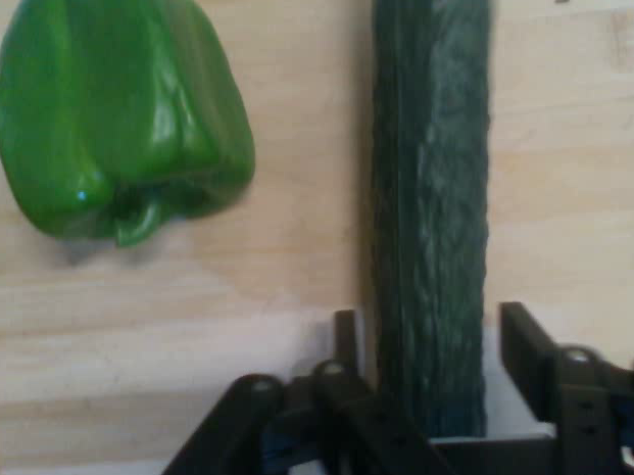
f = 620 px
point-to-point distance the board seen at (244, 297)–the cucumber seen at (432, 217):
87 millimeters
closest to lens, the spot at (150, 77) or the board seen at (244, 297):
The spot at (150, 77)
farther of the cucumber seen at (432, 217) and the spot at (620, 50):
The spot at (620, 50)
estimated 3D distance, the spot at (291, 182) to the pepper seen at (117, 119):
70 millimeters
the spot at (150, 77) → the spot at (620, 50) length:
161 millimeters
excess range of the spot at (197, 413) relative to the pepper seen at (117, 119):
49 millimeters
the spot at (29, 202) distance from viewpoint:
180 millimeters
camera depth of the spot at (178, 10):
186 millimeters
